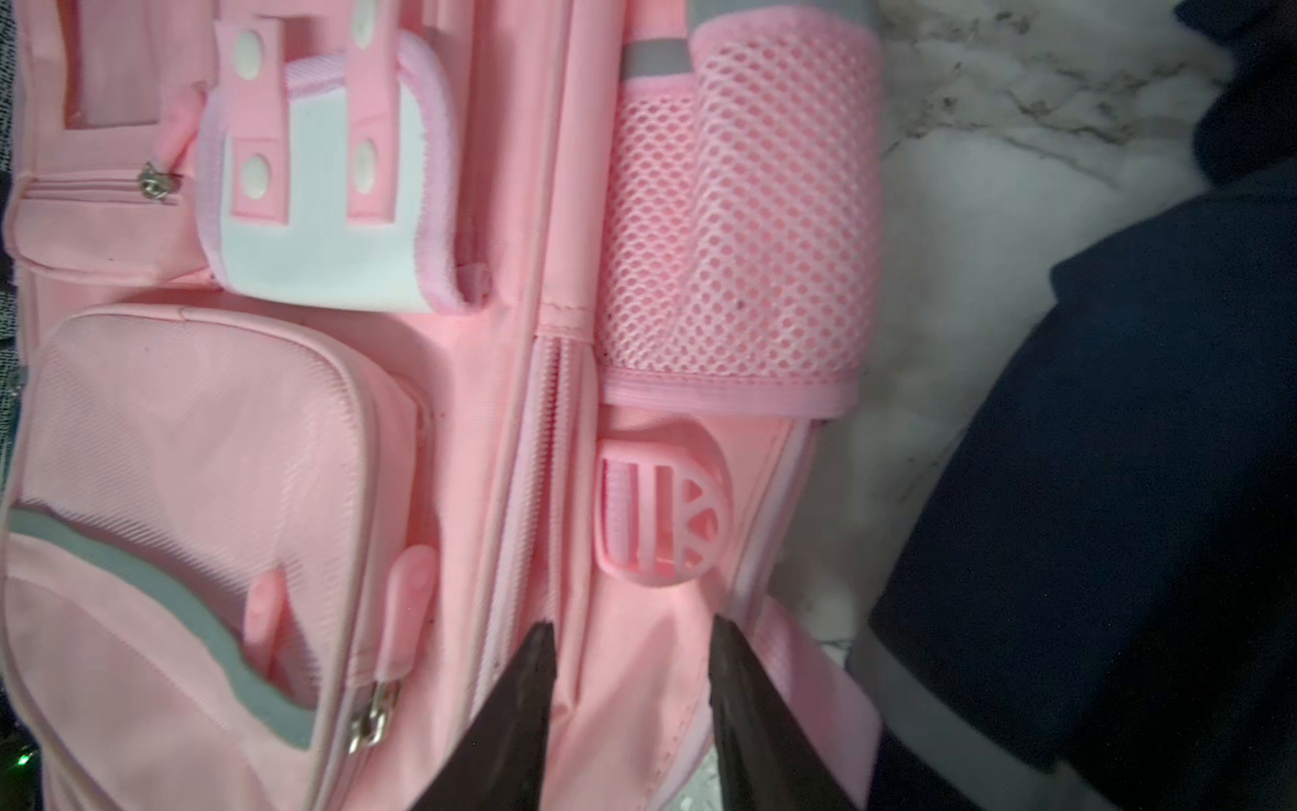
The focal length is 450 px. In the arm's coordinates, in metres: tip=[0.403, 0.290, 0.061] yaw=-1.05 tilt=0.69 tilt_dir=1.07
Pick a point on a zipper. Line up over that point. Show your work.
Zipper: at (545, 420)
Going straight down, the gripper lands at: (663, 628)
Offset right in the picture: about -0.023 m
Offset up in the picture: about 0.047 m
Picture right, in the arm's axes = (cos(yaw), sin(yaw)) = (cos(-1.05), sin(-1.05)) = (0.498, -0.867)
Picture up, in the arm's axes = (-sin(yaw), cos(yaw)) = (0.867, 0.498)
Move = offset right * picture right + offset up * picture up = -0.023 * (0.498, -0.867) + 0.047 * (0.867, 0.498) = (0.029, 0.043) m
Target = tip + move = (0.403, 0.290) + (0.029, 0.043) = (0.432, 0.333) m
Length of the move = sqrt(0.029^2 + 0.043^2) = 0.052 m
Lined up to begin with (within 0.02 m)? 0.052 >= 0.02, so no
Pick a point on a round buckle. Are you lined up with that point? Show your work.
Round buckle: at (663, 516)
Going straight down, the gripper lands at: (663, 628)
Offset right in the picture: about 0.002 m
Offset up in the picture: about 0.025 m
Picture right, in the arm's axes = (cos(yaw), sin(yaw)) = (cos(-1.05), sin(-1.05)) = (0.498, -0.867)
Picture up, in the arm's axes = (-sin(yaw), cos(yaw)) = (0.867, 0.498)
Move = offset right * picture right + offset up * picture up = 0.002 * (0.498, -0.867) + 0.025 * (0.867, 0.498) = (0.023, 0.011) m
Target = tip + move = (0.403, 0.290) + (0.023, 0.011) = (0.426, 0.301) m
Length of the move = sqrt(0.023^2 + 0.011^2) = 0.025 m
Lined up (within 0.02 m)? 0.025 >= 0.02, so no
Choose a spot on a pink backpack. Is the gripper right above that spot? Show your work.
Pink backpack: at (211, 435)
Going straight down, the gripper lands at: (663, 628)
Offset right in the picture: about -0.139 m
Offset up in the picture: about 0.044 m
Picture right, in the arm's axes = (cos(yaw), sin(yaw)) = (cos(-1.05), sin(-1.05)) = (0.498, -0.867)
Picture up, in the arm's axes = (-sin(yaw), cos(yaw)) = (0.867, 0.498)
Move = offset right * picture right + offset up * picture up = -0.139 * (0.498, -0.867) + 0.044 * (0.867, 0.498) = (-0.031, 0.142) m
Target = tip + move = (0.403, 0.290) + (-0.031, 0.142) = (0.372, 0.432) m
Length of the move = sqrt((-0.031)^2 + 0.142^2) = 0.145 m
Lined up (within 0.02 m)? 0.145 >= 0.02, so no
